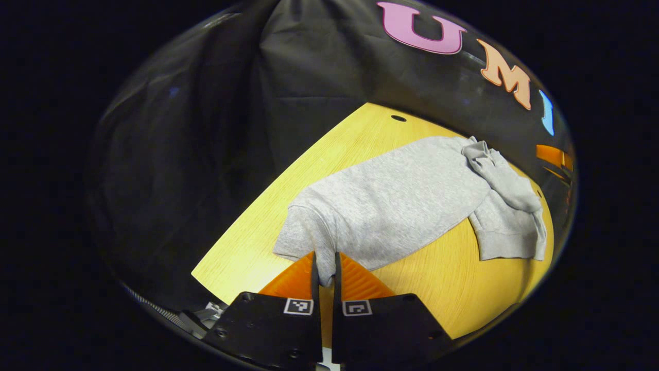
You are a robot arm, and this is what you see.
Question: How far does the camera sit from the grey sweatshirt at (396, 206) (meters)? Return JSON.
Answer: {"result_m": 0.190}

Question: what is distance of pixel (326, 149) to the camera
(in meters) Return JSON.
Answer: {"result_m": 0.296}

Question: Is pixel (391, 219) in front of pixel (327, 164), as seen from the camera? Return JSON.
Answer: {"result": true}

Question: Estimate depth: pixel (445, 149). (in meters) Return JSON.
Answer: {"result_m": 0.299}

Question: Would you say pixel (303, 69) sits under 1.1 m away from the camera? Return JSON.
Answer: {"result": true}

